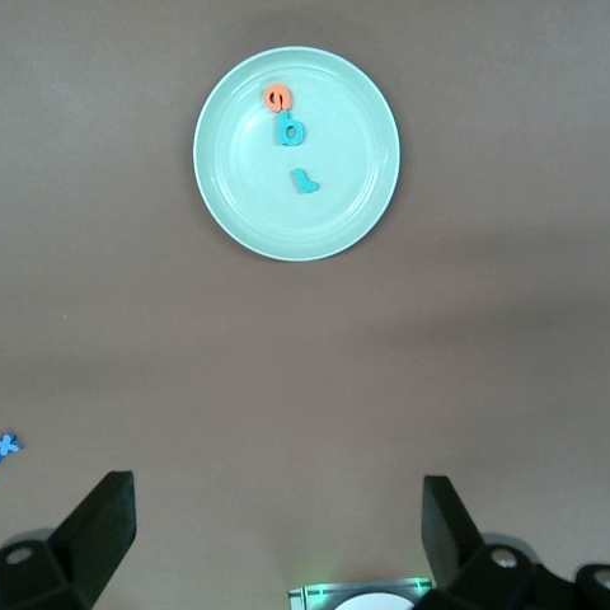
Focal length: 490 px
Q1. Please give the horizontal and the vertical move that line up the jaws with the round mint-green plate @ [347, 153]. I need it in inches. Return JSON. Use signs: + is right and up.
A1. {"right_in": 1.8, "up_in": 6.9}

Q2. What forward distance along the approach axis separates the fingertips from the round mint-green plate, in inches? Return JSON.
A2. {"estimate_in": 13.7}

